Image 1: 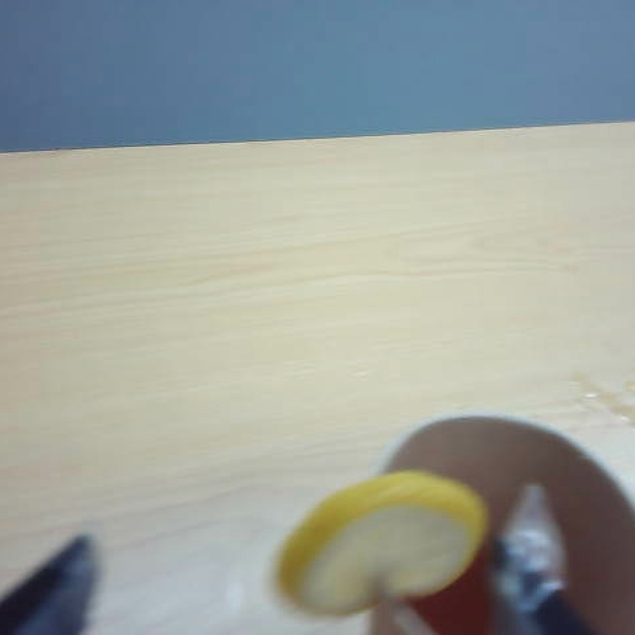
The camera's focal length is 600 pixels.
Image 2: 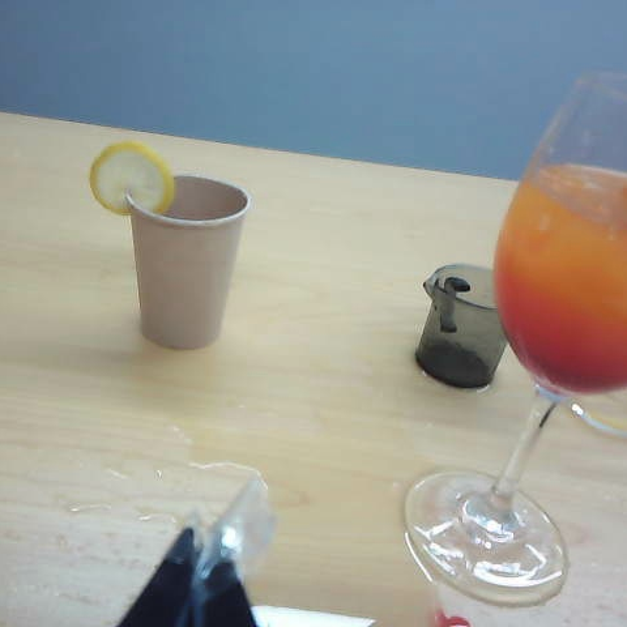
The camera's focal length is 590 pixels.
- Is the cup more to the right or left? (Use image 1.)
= right
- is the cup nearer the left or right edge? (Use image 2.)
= left
